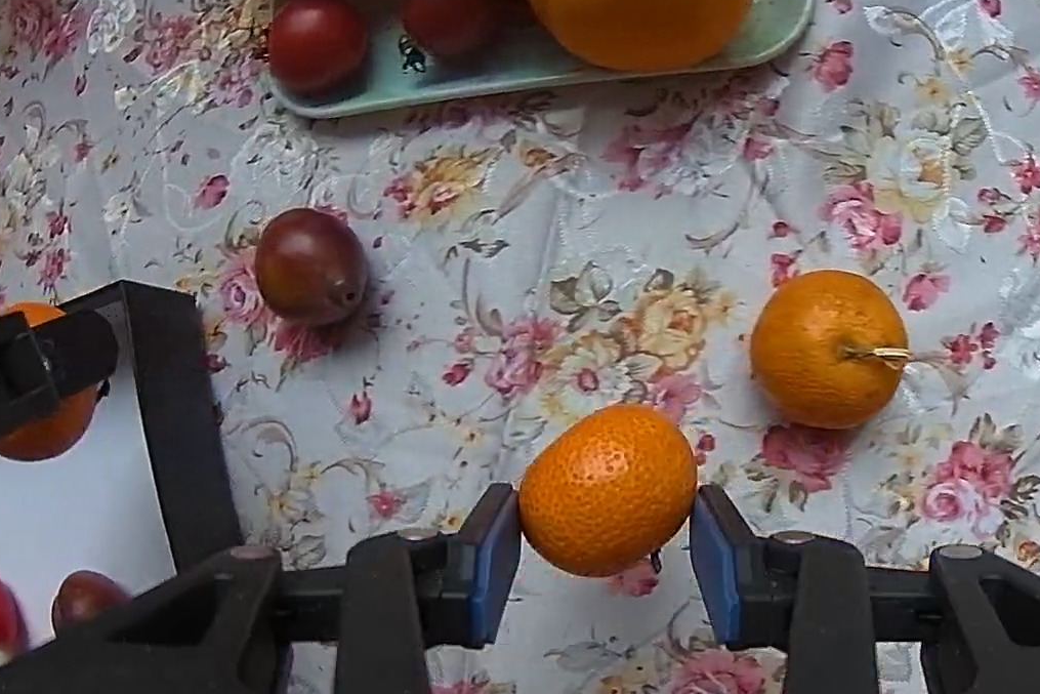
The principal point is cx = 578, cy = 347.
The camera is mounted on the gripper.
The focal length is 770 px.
Locate the dark plum in 3D relative to the camera. Output x, y, z in metres, where the axes are x right, y down, z forward. (-0.086, -0.014, 0.205)
